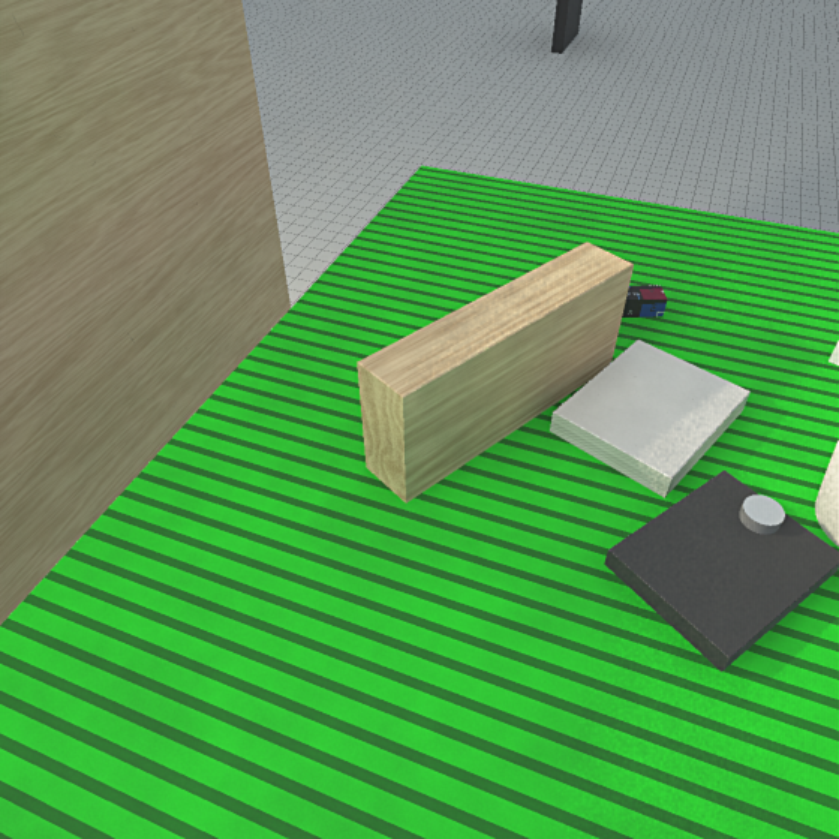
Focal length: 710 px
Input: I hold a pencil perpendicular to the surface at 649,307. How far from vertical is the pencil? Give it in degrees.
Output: 90°.
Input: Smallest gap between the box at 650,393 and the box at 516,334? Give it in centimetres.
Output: 0.8 centimeters.
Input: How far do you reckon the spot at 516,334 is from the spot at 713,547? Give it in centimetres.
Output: 17.6 centimeters.
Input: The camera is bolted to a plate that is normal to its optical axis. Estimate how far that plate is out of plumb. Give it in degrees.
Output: 44°.
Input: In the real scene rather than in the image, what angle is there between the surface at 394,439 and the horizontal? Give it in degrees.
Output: 90°.
